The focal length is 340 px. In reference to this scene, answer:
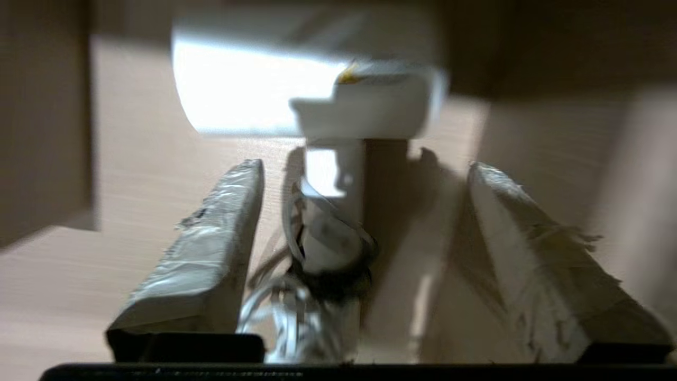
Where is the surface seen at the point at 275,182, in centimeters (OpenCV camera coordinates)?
(-4.0, -0.6, 22.5)

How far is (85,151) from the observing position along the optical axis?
0.744ft

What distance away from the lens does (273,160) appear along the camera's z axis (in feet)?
0.73

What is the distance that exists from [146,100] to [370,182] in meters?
0.16

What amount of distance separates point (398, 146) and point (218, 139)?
124mm

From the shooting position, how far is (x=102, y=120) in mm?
226

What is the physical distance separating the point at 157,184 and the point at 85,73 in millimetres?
81

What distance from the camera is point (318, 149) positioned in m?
0.20

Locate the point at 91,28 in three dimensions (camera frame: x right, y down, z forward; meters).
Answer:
(-0.154, -0.103, 0.216)

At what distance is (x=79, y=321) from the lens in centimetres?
25.7

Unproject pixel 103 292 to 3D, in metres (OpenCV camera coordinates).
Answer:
(-0.171, 0.074, 0.253)

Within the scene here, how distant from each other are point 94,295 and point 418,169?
0.836ft

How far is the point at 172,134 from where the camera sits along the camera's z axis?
9.02 inches

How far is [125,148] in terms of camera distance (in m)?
0.23

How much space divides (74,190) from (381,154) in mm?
207

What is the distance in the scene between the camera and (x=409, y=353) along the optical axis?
0.29 metres

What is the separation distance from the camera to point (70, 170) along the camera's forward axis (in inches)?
8.66

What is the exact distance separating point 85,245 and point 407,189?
232 mm
